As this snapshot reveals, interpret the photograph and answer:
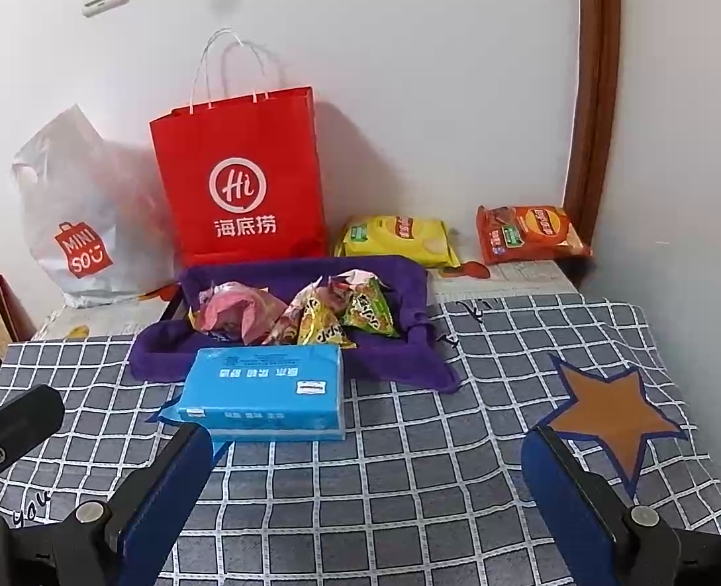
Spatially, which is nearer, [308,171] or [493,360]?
[493,360]

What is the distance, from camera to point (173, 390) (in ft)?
1.413

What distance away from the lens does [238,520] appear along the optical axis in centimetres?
29.5

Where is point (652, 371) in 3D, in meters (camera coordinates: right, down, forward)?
(0.388, 0.098, 0.434)

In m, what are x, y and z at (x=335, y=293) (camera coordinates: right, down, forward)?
(-0.031, 0.000, 0.505)

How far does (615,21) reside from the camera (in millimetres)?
454

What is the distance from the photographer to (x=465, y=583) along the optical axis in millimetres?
247

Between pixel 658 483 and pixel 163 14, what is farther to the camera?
pixel 163 14

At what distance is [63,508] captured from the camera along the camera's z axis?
0.288m

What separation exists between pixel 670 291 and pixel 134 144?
2.882ft

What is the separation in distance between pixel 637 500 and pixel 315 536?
0.966 feet

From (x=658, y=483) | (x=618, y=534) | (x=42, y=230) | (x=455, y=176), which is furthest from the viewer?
(x=455, y=176)

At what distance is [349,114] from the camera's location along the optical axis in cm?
60.7

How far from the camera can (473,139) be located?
0.640 meters

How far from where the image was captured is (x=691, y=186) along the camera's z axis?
401 mm

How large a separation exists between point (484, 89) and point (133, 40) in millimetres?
577

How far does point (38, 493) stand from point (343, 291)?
0.445 metres

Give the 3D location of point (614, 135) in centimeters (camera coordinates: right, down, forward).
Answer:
(43.1, -27.6, 56.2)

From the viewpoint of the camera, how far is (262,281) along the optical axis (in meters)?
0.598

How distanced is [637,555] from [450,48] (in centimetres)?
66.7

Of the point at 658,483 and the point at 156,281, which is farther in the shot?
the point at 156,281

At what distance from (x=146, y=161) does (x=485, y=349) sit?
61.0 centimetres

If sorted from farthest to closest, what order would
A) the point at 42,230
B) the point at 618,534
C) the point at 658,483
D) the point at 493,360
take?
the point at 42,230 > the point at 493,360 > the point at 658,483 > the point at 618,534
